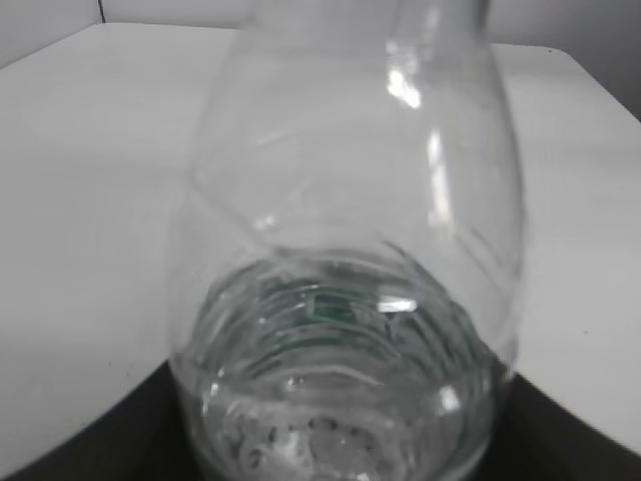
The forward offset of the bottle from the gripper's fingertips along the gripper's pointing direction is 15.2 cm.
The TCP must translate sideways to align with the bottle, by 1.3 cm right.
